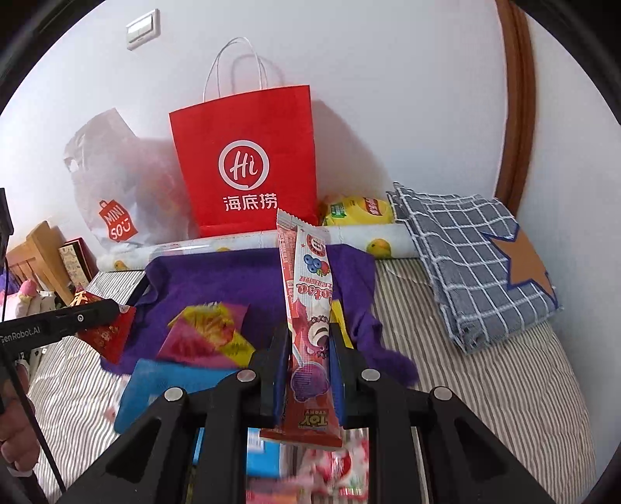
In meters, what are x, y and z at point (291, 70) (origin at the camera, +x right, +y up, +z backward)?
(-0.028, 0.355, -0.316)

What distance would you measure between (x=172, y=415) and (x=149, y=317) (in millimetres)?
311

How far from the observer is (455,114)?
34.1 centimetres

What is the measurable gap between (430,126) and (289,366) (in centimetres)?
49.7

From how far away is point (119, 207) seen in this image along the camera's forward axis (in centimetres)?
33.3

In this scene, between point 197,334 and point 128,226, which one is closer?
point 197,334

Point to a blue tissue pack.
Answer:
(167, 384)

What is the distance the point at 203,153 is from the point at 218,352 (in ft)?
0.981

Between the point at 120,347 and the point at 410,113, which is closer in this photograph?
the point at 120,347

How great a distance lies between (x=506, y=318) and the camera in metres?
0.223

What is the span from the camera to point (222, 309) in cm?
24.2

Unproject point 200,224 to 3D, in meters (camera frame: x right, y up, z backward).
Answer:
(-0.201, 0.084, -0.412)

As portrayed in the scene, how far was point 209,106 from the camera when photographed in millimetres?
272

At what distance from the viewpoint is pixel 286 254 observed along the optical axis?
4.89 inches

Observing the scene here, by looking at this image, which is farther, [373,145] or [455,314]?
[373,145]

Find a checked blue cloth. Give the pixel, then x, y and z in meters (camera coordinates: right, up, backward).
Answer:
(474, 256), at (0.261, 0.020, -0.307)

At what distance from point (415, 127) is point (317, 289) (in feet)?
1.444

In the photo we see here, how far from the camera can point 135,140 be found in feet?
1.008

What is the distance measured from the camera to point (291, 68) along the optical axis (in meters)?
0.312
